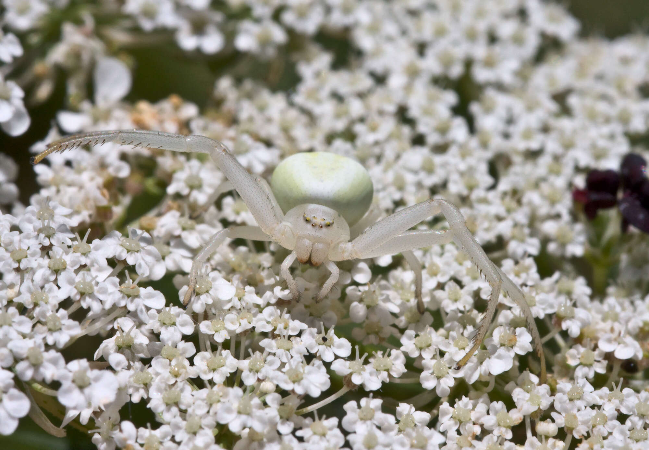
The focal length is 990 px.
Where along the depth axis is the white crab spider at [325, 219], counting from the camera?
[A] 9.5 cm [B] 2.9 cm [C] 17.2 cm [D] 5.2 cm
D
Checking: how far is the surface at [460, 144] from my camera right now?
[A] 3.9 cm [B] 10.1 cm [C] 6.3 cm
C
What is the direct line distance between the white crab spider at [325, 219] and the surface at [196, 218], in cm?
0.9 cm
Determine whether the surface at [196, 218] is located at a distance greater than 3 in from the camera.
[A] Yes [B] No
B
